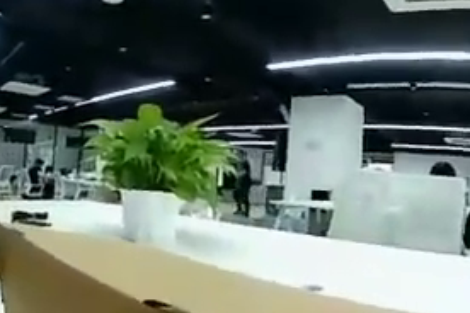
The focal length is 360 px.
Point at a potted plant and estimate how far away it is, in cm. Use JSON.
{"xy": [162, 164], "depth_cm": 79.8}
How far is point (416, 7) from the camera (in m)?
2.480
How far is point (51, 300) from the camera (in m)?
0.154
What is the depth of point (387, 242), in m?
1.134
